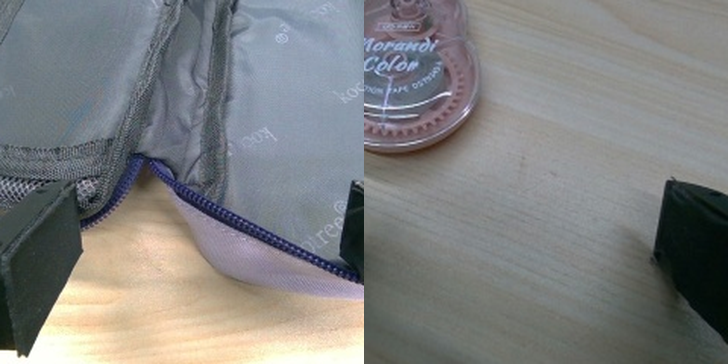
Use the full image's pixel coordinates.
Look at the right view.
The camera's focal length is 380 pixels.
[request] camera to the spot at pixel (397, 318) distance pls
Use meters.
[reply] Depth: 0.091 meters.
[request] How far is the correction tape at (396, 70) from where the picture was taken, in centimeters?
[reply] 10.4 centimeters from the camera.
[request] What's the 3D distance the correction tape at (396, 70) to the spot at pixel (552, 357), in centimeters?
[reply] Around 8.9 centimeters, point to point.
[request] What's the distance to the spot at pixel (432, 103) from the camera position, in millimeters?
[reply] Somewhere near 109 millimeters.
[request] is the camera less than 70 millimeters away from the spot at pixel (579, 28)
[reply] No.
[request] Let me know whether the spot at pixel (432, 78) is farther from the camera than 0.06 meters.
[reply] Yes.
